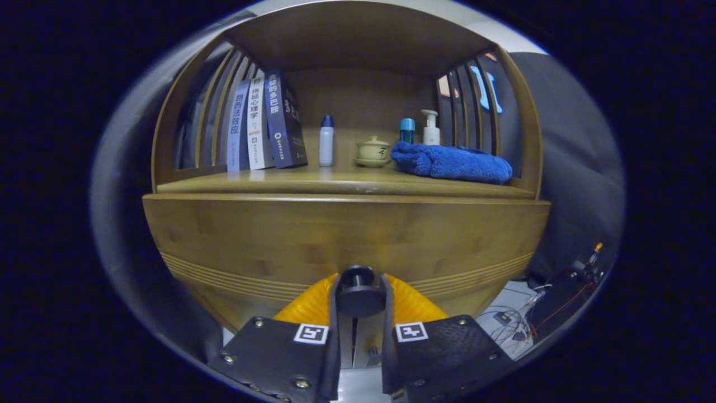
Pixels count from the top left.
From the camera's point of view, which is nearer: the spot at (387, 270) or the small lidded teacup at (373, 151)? The spot at (387, 270).
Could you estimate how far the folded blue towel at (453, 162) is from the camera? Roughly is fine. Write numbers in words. Two hundred thirteen millimetres.
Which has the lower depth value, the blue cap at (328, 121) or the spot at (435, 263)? The spot at (435, 263).
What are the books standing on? A wooden shelf
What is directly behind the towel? A blue bottle and a white pump bottle
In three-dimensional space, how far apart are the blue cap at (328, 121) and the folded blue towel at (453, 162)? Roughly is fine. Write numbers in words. Two hundred ninety-four millimetres.
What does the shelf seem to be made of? Wood
